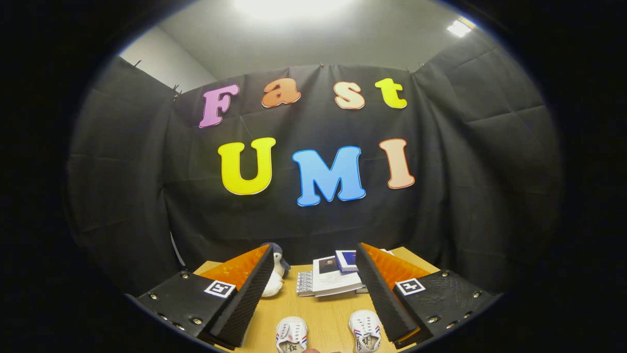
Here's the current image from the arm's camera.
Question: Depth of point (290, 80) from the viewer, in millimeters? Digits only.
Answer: 927

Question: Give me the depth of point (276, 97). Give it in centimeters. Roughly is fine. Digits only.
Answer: 91

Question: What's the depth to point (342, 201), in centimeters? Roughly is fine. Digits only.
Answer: 83

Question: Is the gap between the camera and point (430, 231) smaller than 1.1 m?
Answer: yes

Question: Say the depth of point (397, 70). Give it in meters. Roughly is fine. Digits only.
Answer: 0.93

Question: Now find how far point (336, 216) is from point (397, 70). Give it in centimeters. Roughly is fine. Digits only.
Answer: 128

